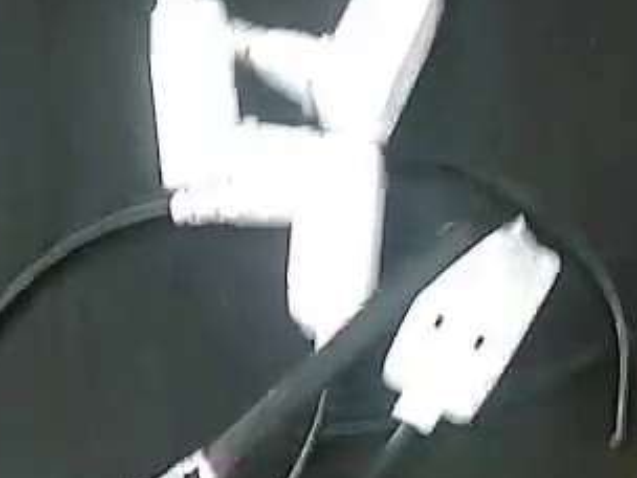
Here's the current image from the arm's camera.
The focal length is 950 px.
Does a 2cm opening suffice to grasp the white socket across its width?
A) No
B) Yes
-> A) No
How long would the white socket be if I held it up to a ruler?
A) 6.3cm
B) 10.9cm
-> A) 6.3cm
